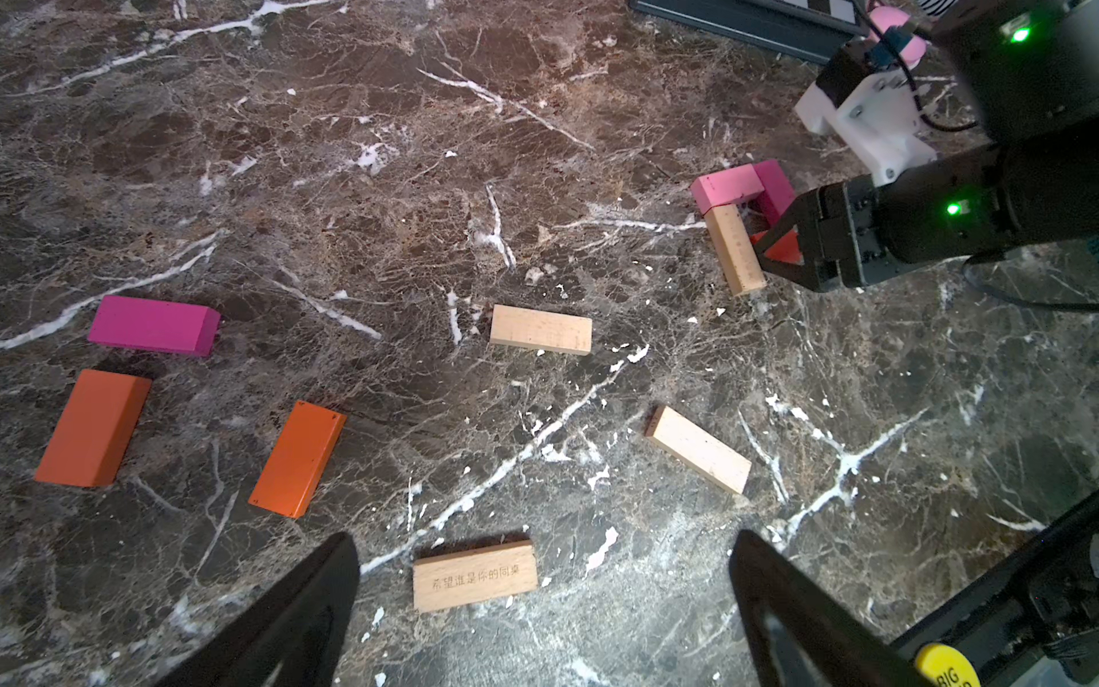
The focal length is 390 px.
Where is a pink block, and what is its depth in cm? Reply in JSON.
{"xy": [135, 323], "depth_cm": 24.0}
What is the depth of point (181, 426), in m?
0.243
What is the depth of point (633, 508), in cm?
27.6
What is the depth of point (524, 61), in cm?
36.5
